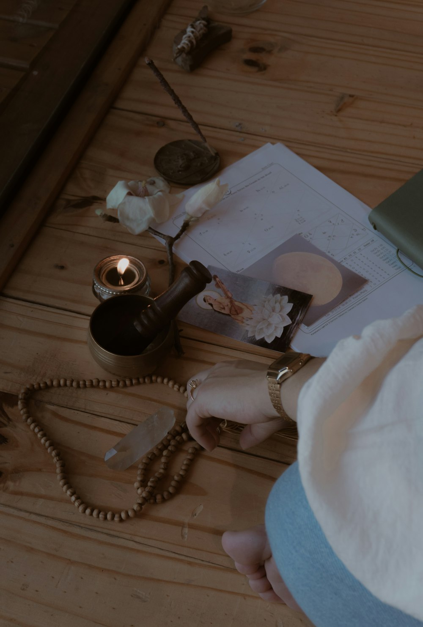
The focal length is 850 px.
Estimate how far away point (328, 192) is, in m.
1.118
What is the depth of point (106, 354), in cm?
91.8
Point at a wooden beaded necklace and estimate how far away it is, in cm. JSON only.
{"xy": [155, 452], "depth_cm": 91.6}
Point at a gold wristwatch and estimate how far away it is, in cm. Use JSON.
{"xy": [282, 374], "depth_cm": 83.6}
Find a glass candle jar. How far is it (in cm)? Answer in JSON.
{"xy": [120, 277], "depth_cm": 99.3}
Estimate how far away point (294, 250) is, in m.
1.058
